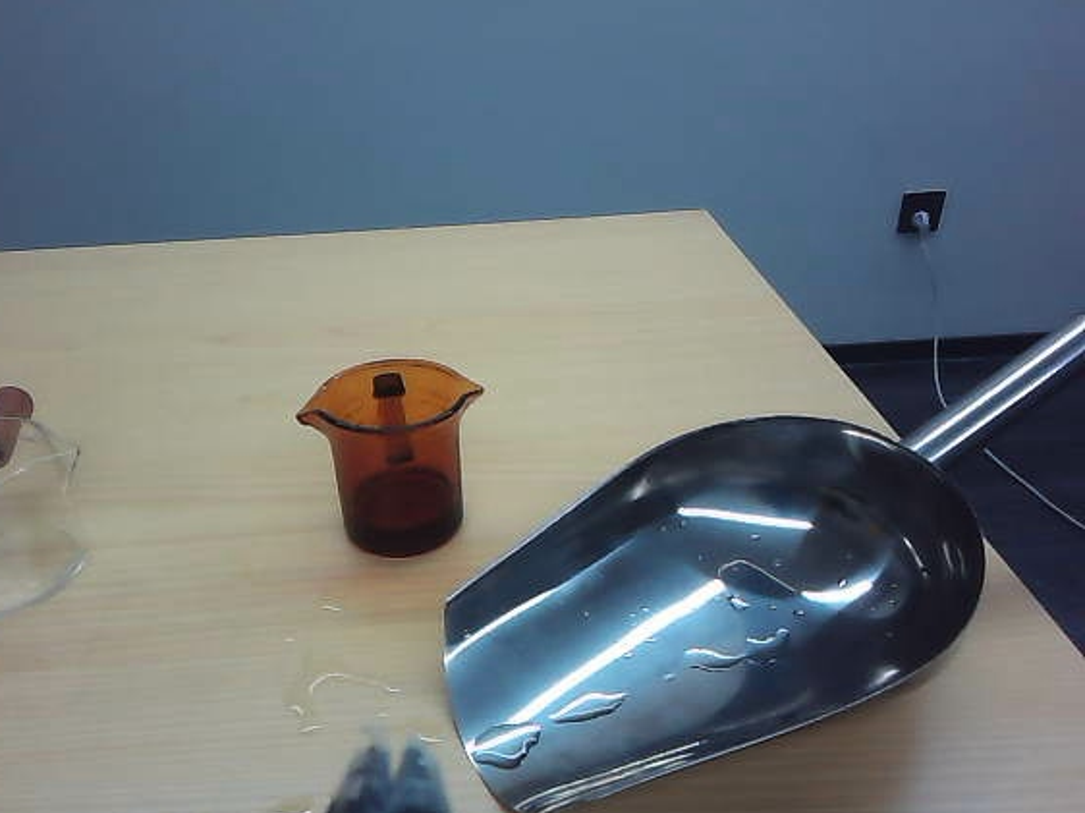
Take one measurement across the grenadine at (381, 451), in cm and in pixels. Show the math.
Physical size ≈ 7.9 cm
Edges: (365, 550), (397, 360)
Size in pixels = √((397 − 365)² + (550 − 360)²) = 193 px
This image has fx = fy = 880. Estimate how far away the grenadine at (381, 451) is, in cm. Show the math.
Distance from the camera = focal length × physical size / size in pixels = 880 × 7.9 / 193 = 36.0 cm
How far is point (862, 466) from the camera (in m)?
0.303
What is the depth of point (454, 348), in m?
0.507
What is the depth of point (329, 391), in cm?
34.8
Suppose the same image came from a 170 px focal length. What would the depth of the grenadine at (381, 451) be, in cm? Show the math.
Distance from the camera = focal length × physical size / size in pixels = 170 × 7.9 / 193 = 7.0 cm
